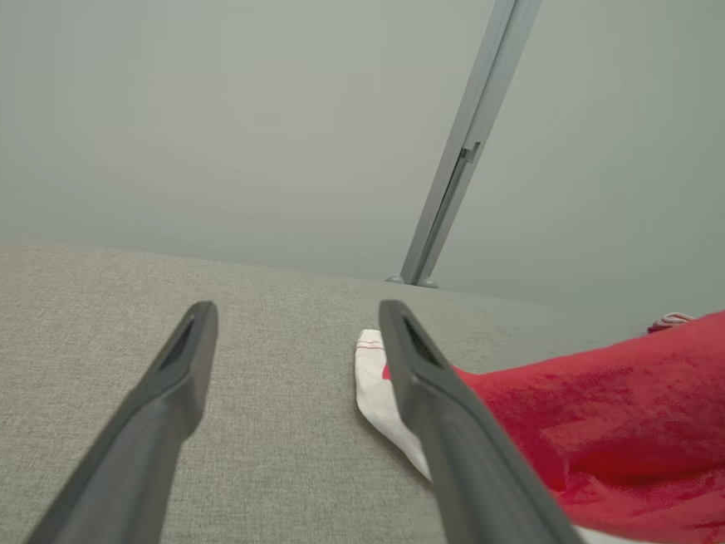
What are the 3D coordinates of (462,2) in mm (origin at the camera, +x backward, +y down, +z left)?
(-606, -388, -143)

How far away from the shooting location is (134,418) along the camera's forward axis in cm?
6.5

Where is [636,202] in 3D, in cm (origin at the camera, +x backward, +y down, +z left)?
(-83.7, -13.3, -52.4)

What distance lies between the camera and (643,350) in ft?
0.75

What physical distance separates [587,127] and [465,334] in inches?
21.75

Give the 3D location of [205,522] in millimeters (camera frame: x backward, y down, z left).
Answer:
(-171, 113, 69)

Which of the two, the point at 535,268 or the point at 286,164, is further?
the point at 535,268

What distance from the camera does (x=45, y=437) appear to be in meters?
0.18

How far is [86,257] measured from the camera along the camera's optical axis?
0.36 m

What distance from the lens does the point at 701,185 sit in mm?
844

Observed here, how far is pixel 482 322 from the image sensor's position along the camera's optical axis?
42.3cm

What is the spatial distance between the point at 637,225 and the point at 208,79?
0.84 m

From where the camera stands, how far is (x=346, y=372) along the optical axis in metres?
0.29

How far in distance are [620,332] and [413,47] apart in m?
0.47

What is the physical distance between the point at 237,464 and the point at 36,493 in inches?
3.60

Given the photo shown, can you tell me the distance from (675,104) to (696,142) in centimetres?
9.7

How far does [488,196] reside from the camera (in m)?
0.77

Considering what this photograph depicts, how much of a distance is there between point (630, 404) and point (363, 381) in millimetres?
148

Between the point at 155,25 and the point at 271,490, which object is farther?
the point at 155,25

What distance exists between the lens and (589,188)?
0.80m

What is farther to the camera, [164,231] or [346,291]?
[164,231]

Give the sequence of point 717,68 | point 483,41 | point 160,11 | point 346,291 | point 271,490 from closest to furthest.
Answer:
1. point 271,490
2. point 346,291
3. point 160,11
4. point 483,41
5. point 717,68

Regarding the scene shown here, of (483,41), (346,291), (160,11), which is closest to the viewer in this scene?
(346,291)
